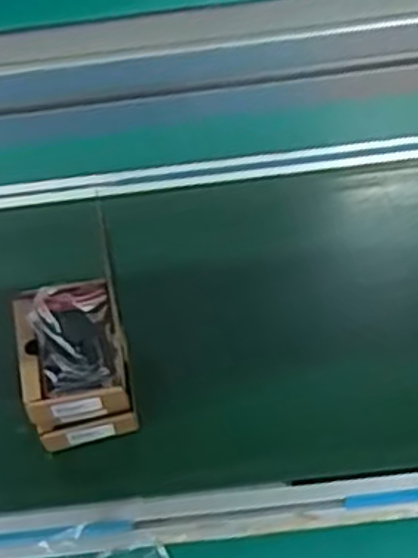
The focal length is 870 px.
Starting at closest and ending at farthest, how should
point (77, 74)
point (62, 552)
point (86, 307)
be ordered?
1. point (77, 74)
2. point (62, 552)
3. point (86, 307)

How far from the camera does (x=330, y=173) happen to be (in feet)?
3.268

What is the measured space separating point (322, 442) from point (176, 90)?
0.409m

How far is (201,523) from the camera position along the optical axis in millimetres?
692

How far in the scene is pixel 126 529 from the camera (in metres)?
0.701

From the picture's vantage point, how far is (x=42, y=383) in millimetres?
727

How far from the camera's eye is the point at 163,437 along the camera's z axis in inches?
30.12

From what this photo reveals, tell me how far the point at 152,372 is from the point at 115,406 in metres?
0.094

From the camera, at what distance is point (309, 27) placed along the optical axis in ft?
1.350

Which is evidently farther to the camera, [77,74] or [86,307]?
[86,307]

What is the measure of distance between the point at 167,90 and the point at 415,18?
12.4 cm

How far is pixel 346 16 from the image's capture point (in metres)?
0.408

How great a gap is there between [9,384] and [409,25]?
21.03 inches

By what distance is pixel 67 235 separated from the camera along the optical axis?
1056 millimetres

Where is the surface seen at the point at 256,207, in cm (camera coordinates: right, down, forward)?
(5.3, -7.9, 96.3)

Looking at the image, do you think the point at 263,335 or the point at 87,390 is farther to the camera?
the point at 263,335

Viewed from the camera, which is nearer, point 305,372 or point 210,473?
point 210,473

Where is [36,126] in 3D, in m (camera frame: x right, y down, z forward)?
(-0.087, -0.078, 0.456)

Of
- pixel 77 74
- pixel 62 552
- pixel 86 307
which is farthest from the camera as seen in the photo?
pixel 86 307

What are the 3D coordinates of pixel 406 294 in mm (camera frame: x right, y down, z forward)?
(197, 15, 854)

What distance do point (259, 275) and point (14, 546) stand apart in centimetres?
33.5

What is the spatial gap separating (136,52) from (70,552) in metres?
0.432

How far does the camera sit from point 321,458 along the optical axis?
2.403ft
